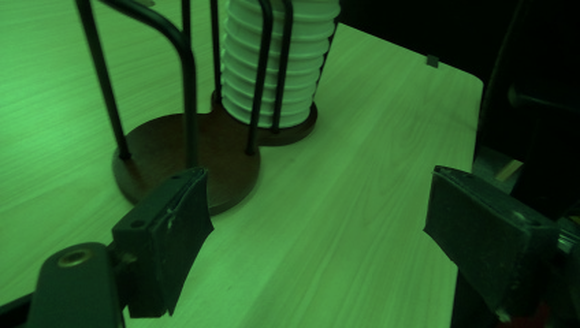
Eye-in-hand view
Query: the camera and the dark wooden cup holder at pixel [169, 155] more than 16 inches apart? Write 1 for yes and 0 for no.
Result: 0
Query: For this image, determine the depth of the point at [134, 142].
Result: 8.8 inches
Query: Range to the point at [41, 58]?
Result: 11.8 inches
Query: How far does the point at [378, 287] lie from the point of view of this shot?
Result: 7.6 inches
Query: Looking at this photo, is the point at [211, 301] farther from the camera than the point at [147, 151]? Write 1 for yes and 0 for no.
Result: 0
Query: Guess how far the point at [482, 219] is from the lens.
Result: 2.6 inches
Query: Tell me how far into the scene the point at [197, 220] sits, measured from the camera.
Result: 3.5 inches
